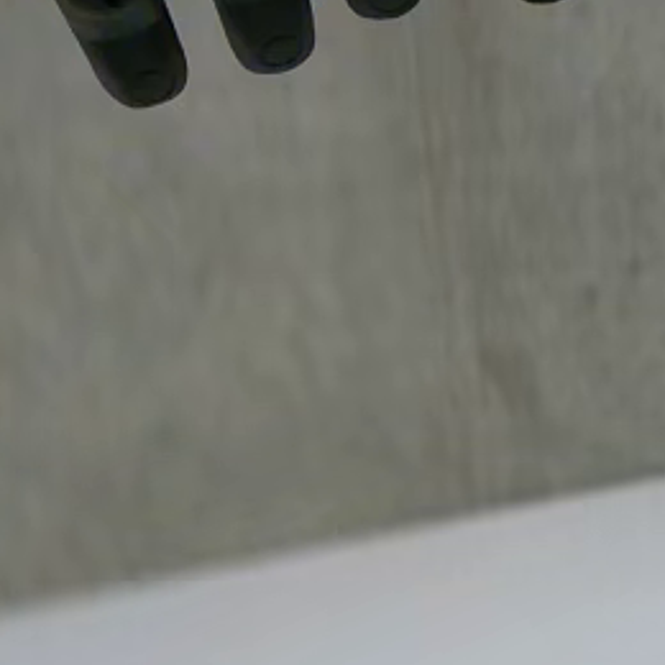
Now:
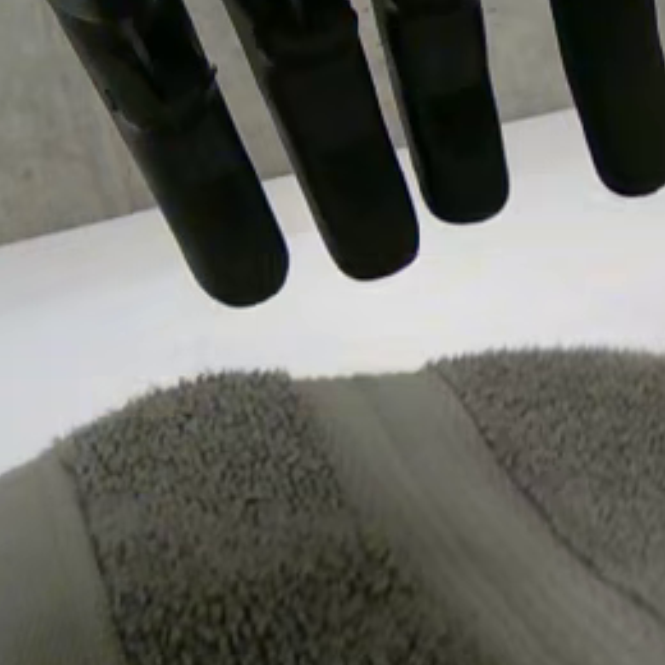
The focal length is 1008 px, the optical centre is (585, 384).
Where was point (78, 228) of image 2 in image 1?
[444, 521]
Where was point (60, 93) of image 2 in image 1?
[449, 411]
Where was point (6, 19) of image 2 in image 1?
[420, 354]
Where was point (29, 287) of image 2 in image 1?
[408, 595]
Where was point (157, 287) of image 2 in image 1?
[515, 623]
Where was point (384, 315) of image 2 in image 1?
out of view
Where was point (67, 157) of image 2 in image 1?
[446, 462]
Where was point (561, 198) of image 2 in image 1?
out of view
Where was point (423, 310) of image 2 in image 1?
out of view
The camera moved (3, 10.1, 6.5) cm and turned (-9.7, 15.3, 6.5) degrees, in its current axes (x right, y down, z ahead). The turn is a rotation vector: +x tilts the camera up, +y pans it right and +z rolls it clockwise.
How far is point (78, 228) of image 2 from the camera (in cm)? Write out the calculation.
Same point in image 1: (444, 521)
Lens distortion: small
Corrected for the turn = (444, 521) rotated by (9.7, -15.3, -6.5) degrees = (163, 385)
Shift in y = 385 - 228 = 157 px
Pixels from centre = 385 - 384 = 1 px
Depth = (focal length · move down - pixels from centre · move ahead) / shift = (1008 · 10.1 - 1 · 6.5) / 157 = (10180.8 - 6.5) / 157 = 10174.3 / 157 = 64.8 cm
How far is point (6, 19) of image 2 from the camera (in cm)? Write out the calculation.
Same point in image 1: (420, 354)
Lens distortion: too large to triangulate
Depth ≈ 58.3 cm
